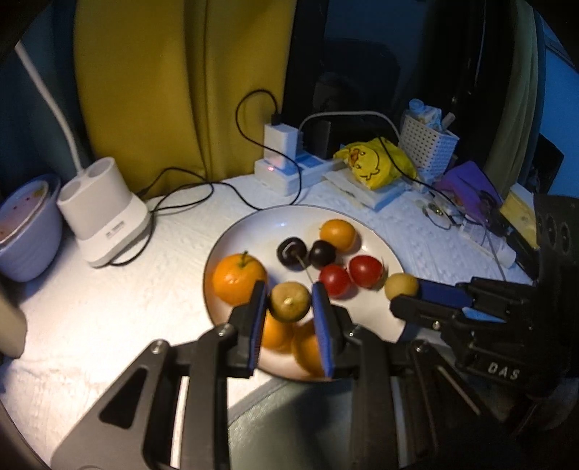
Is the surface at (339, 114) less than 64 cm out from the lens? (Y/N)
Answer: Y
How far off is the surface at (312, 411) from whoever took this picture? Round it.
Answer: Maybe 12 cm.
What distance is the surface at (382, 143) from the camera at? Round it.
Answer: Close to 27 cm.
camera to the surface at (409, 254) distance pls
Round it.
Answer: Its depth is about 24 cm.
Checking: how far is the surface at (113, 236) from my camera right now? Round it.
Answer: It's 19 cm away.
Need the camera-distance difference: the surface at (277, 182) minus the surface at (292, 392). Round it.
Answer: It's 17 cm deeper.
